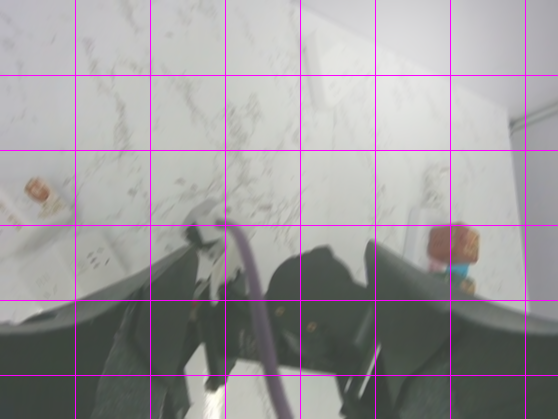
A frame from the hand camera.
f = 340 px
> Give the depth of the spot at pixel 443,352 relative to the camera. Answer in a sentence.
The spot at pixel 443,352 has a depth from the camera of 0.078 m.
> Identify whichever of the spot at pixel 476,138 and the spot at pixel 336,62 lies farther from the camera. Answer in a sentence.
As for the spot at pixel 476,138 and the spot at pixel 336,62, the farther away is the spot at pixel 476,138.
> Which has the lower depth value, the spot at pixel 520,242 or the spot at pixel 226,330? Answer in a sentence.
Weighing the spot at pixel 520,242 against the spot at pixel 226,330 for camera distance, the nearer is the spot at pixel 226,330.
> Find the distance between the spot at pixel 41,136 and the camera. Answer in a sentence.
The picture puts the spot at pixel 41,136 at a depth of 0.404 m.
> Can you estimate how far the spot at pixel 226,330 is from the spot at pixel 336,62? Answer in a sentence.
The spot at pixel 336,62 and the spot at pixel 226,330 sit about 0.491 m from each other.
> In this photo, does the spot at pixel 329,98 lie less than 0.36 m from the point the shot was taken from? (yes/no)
No.
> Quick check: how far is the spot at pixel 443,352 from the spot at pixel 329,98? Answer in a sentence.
From the spot at pixel 443,352 to the spot at pixel 329,98 it is 0.543 m.
